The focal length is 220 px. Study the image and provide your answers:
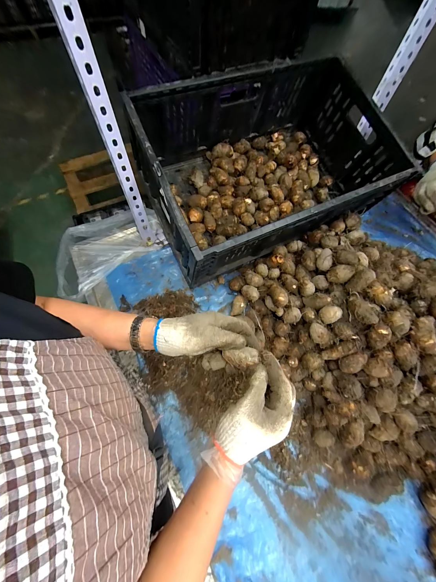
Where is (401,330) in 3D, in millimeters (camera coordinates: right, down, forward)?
(353, 76, 439)

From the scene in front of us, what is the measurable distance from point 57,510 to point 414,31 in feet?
3.205

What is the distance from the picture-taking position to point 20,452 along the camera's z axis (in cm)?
14.4

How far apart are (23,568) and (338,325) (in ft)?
1.747

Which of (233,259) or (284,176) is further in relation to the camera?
(284,176)

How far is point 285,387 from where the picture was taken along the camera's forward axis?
0.274 meters

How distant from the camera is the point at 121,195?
5.726ft

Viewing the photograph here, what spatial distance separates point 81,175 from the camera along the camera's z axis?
211.0cm

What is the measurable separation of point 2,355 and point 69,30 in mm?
397

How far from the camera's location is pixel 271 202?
0.649 meters

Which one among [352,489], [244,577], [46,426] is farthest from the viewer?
[352,489]

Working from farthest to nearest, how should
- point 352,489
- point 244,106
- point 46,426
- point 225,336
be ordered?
point 244,106 > point 352,489 > point 225,336 > point 46,426

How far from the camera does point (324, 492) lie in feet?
1.494

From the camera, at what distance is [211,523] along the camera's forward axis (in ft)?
0.822

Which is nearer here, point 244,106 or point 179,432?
point 179,432

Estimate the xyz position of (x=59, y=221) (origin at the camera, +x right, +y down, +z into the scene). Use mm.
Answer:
(-1333, -587, 1785)

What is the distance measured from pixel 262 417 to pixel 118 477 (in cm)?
16.5

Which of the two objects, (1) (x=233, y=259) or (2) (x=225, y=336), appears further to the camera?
(1) (x=233, y=259)

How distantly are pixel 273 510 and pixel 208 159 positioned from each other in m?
0.929

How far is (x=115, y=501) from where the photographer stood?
191 mm

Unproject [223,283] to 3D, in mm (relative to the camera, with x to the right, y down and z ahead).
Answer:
(13, -22, 619)

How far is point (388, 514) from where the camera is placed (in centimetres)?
45.2

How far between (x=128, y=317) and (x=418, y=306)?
568 millimetres
